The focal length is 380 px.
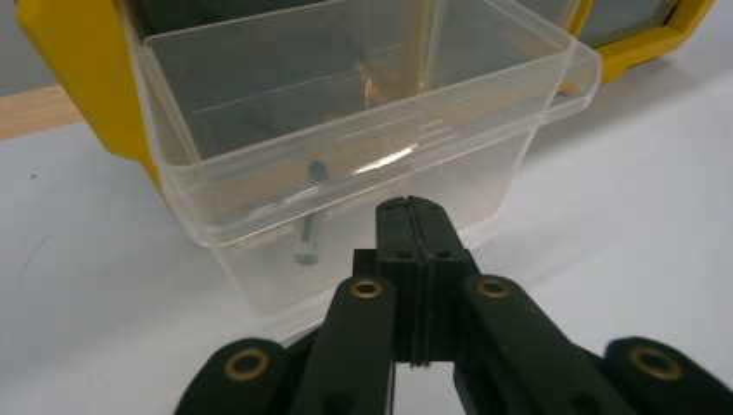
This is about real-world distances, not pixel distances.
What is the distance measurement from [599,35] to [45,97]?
42.5cm

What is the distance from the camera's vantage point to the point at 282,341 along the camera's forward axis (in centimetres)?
15.8

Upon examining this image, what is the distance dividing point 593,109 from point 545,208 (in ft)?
0.357

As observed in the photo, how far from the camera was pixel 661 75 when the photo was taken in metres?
0.293

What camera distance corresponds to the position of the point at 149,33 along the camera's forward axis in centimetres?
13.2

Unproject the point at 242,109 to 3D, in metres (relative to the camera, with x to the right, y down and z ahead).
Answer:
(-0.053, -0.042, 0.161)

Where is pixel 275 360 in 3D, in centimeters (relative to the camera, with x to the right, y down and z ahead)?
(-1.5, 2.5, 6.0)

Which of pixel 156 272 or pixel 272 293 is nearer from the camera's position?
pixel 272 293

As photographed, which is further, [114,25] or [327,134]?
[114,25]

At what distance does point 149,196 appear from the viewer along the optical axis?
207mm

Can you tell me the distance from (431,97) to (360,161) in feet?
0.073

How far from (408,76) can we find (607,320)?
0.484ft

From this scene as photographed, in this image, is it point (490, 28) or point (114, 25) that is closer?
point (114, 25)

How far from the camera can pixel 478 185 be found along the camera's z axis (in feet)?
0.512

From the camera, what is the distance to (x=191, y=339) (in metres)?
0.158

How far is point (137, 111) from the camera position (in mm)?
132

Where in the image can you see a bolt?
(308, 218)

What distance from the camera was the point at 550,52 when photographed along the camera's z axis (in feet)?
0.380

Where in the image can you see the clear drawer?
[346, 165]
